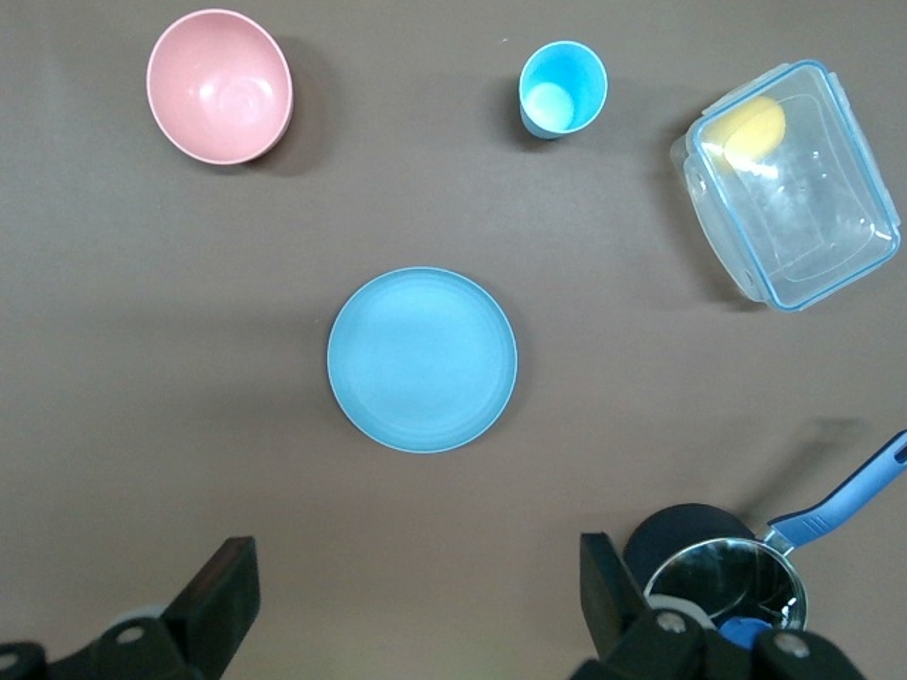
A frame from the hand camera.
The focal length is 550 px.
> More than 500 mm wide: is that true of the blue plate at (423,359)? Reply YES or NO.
NO
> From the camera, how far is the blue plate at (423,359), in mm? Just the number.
599
